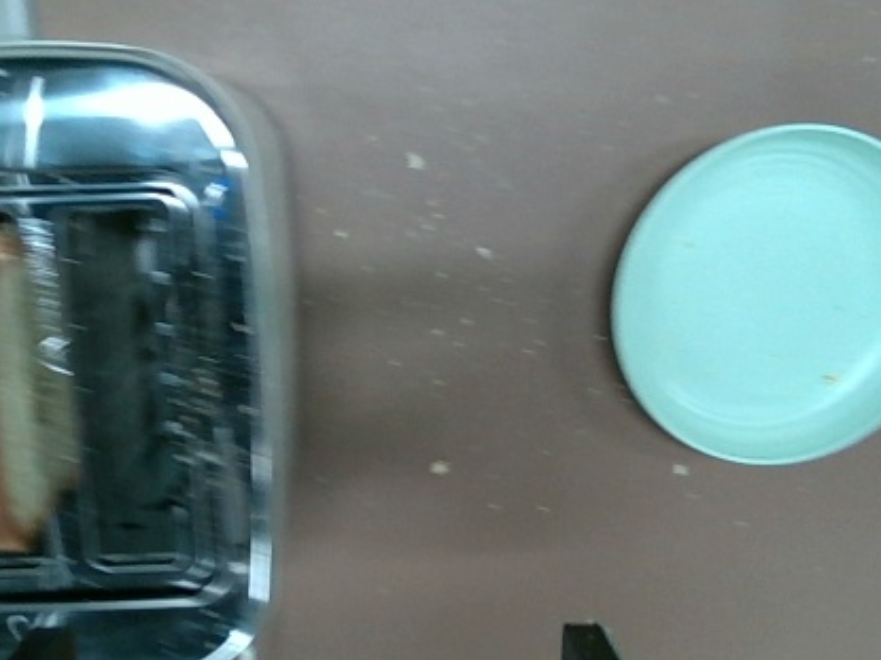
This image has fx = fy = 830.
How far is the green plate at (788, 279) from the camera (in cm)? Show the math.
Real span ≈ 19.8 cm
Opposite edges: (786, 126), (786, 461)
Span in the image = 461 − 126 = 335 px
Distance = focal length × real span / span in the image = 830 × 19.8 / 335 = 49.1 cm
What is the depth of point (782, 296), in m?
0.485
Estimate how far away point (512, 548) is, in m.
0.519
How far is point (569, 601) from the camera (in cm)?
52.9
